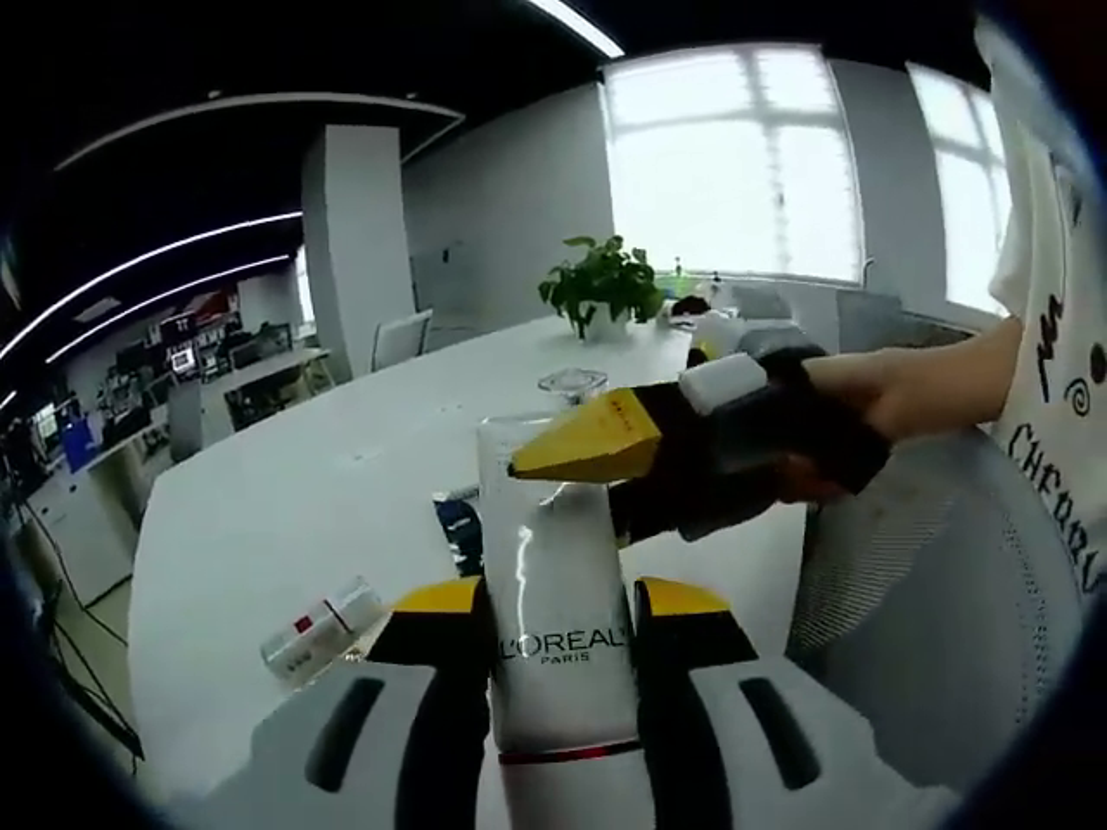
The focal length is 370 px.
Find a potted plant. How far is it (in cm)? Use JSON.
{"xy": [602, 286], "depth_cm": 98.0}
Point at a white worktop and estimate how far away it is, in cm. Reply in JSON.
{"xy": [294, 519], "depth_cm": 36.6}
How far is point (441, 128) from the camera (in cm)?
263.5
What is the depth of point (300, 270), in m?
4.322
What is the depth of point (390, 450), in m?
0.536
